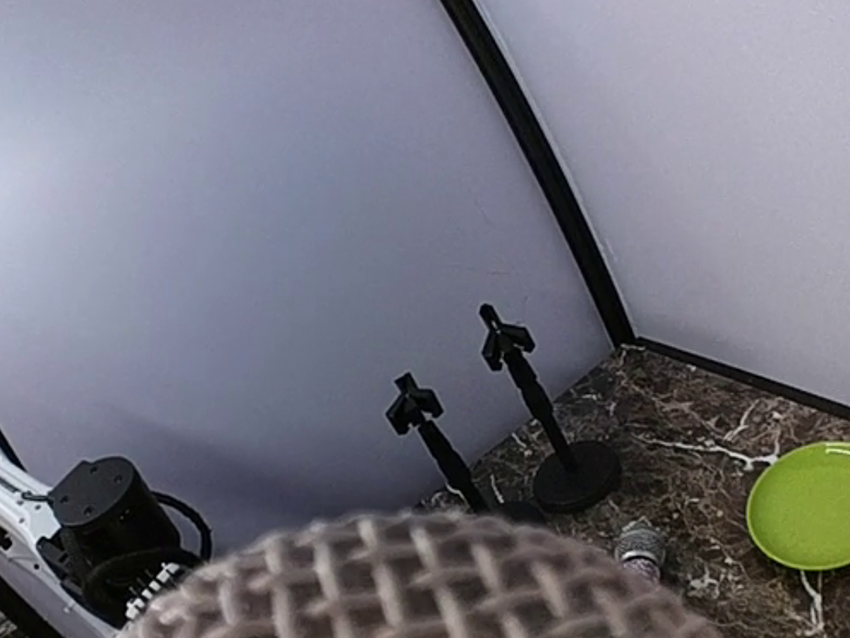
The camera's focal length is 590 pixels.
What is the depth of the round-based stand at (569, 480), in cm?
69.6
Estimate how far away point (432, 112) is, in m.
0.756
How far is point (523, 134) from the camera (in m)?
0.787
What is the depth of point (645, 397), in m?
0.729
